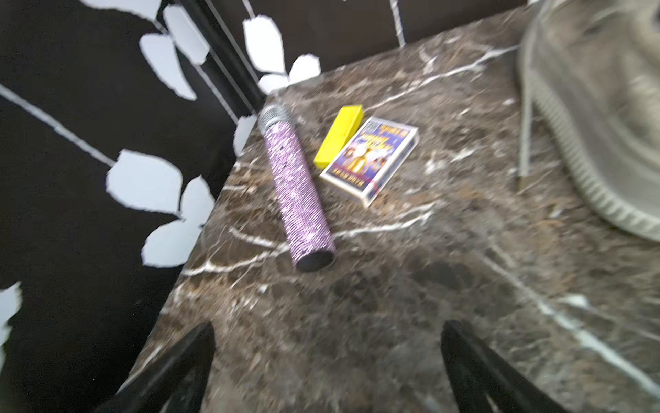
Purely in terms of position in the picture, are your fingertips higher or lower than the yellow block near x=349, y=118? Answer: lower
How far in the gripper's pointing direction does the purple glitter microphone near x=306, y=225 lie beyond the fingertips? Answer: 103 mm
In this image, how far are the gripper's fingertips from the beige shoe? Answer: 229 mm
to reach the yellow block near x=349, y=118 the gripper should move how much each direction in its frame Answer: 32 mm right / 42 mm up / 239 mm forward
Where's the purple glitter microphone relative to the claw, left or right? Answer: left
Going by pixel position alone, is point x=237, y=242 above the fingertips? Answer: yes
